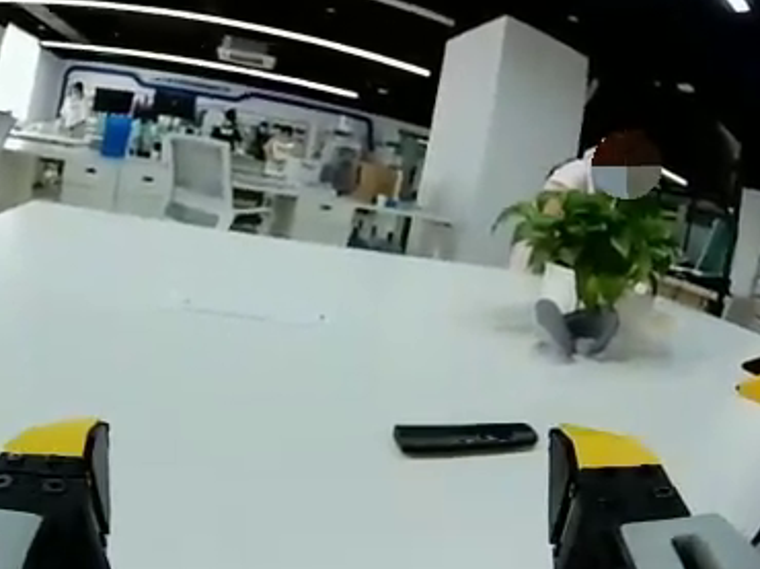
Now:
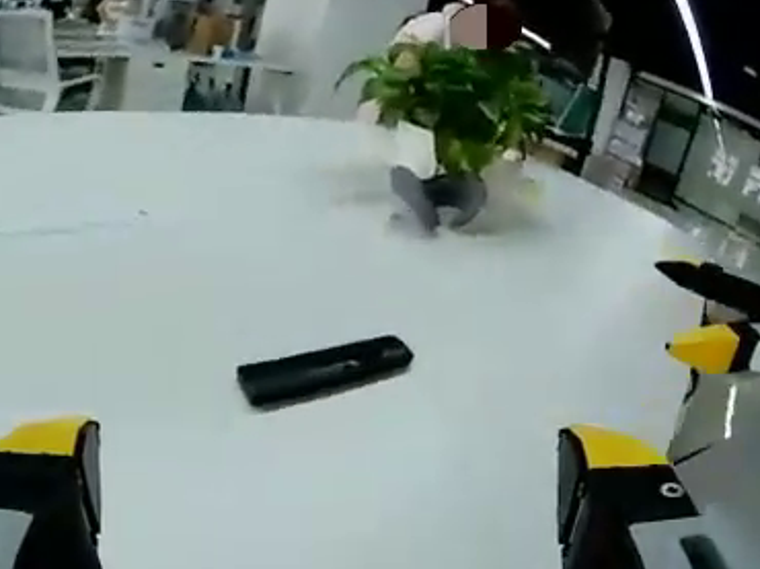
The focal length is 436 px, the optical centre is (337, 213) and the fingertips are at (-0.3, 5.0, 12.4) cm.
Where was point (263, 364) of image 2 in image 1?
[416, 427]
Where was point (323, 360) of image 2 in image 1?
[465, 431]
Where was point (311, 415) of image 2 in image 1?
[453, 471]
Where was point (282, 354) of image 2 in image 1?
[431, 423]
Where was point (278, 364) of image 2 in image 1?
[428, 428]
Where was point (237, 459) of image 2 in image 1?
[387, 496]
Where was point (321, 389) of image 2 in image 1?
[462, 451]
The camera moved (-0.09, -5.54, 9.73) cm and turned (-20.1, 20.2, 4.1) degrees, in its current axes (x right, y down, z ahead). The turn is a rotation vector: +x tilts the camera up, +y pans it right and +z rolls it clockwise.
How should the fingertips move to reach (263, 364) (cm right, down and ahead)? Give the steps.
Same point in image 1: (416, 427)
Lens distortion: too large to triangulate
Depth ≈ 31.2 cm
Right of the camera ≈ -5.5 cm
Down from the camera ≈ 11.4 cm
From the fingertips = (right, down, depth) - fingertips = (-5.5, 11.4, 31.2) - (-0.3, 5.0, 12.4) = (-5.2, 6.4, 18.8) cm
Between the fingers? no
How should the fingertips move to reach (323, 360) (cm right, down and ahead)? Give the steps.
Same point in image 1: (465, 431)
Lens distortion: too large to triangulate
Depth ≈ 33.0 cm
Right of the camera ≈ -1.1 cm
Down from the camera ≈ 11.6 cm
From the fingertips = (right, down, depth) - fingertips = (-1.1, 11.6, 33.0) - (-0.3, 5.0, 12.4) = (-0.8, 6.6, 20.6) cm
Between the fingers? no
